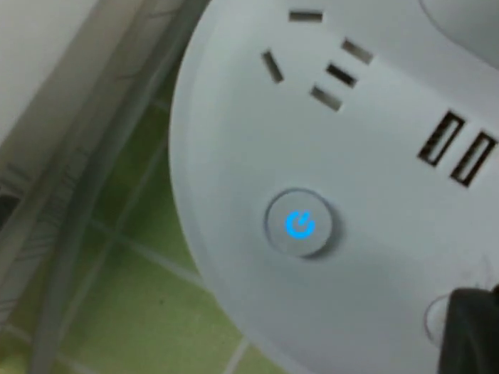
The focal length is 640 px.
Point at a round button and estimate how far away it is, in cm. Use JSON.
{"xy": [300, 219], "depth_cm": 14.7}
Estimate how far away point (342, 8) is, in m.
0.145
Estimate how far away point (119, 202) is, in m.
0.182
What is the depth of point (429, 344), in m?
0.149
